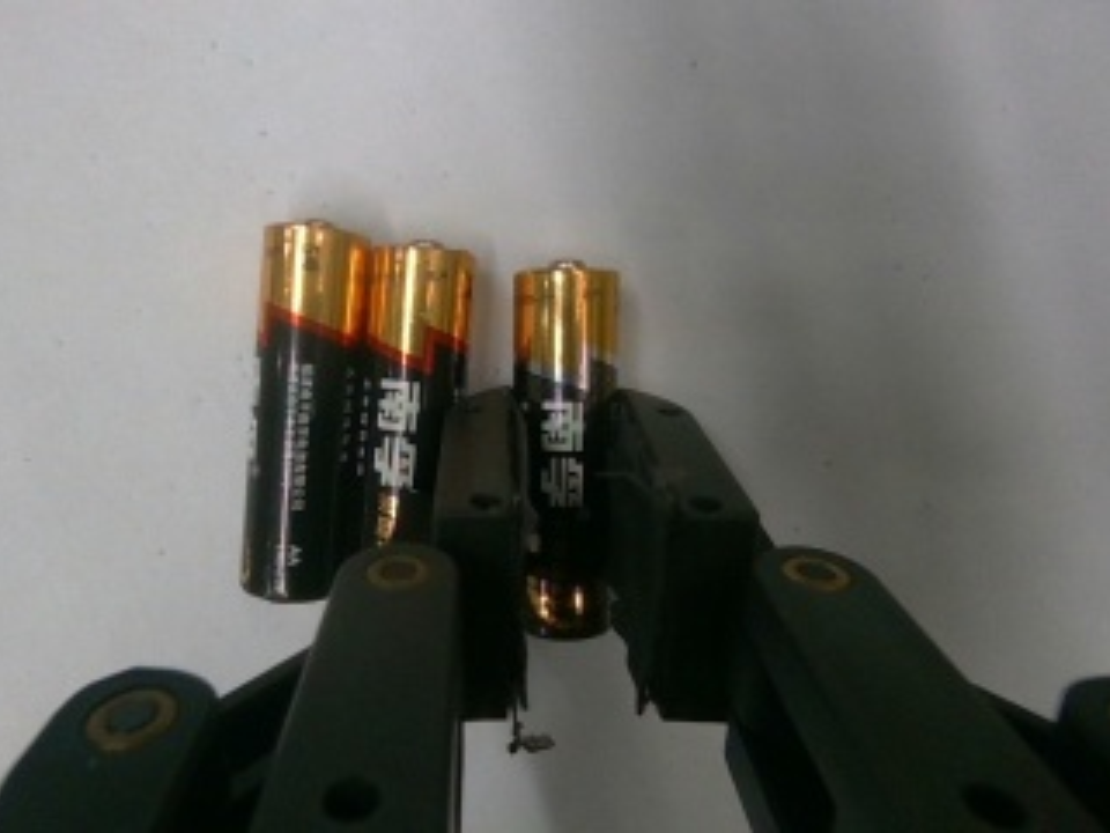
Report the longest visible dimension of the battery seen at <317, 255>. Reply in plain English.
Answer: Approximately 50 mm.
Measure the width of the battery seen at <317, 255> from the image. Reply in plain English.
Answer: I'd put it at 13 mm.
